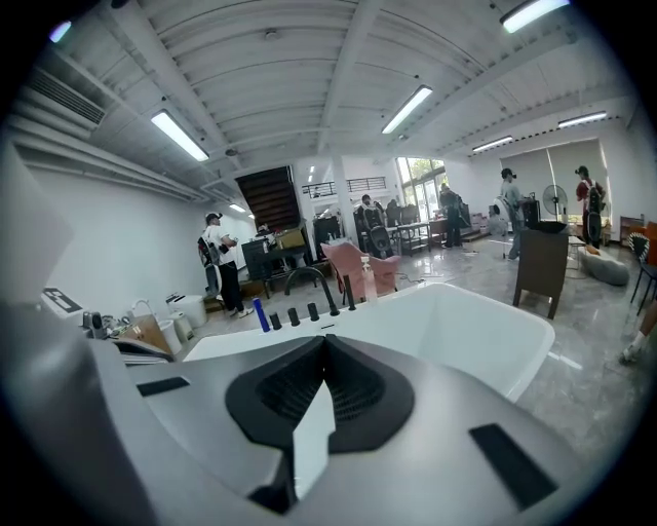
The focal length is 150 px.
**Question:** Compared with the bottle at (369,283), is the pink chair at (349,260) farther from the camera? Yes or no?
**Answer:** yes

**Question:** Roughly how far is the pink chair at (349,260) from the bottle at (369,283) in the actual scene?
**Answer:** 0.66 m

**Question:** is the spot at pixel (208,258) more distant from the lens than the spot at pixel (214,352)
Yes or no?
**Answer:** yes

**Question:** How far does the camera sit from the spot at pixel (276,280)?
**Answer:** 3.05 m

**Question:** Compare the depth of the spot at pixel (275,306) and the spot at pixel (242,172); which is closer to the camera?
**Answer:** the spot at pixel (275,306)

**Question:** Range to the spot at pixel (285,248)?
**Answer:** 2.91 m

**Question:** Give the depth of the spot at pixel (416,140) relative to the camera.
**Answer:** 2.96 m

